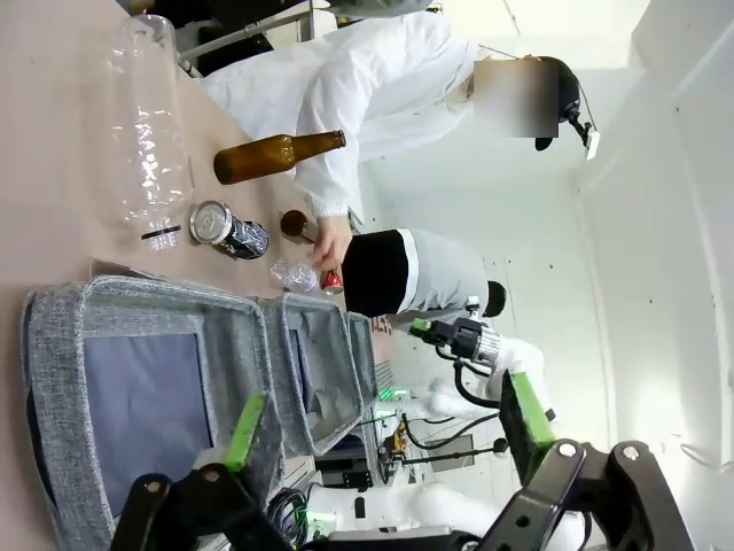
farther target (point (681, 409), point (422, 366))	point (422, 366)
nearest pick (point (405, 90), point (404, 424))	point (405, 90)
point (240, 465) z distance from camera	0.1m
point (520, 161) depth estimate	3.2m
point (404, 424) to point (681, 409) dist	1.8m
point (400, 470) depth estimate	2.3m
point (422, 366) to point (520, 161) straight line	1.9m
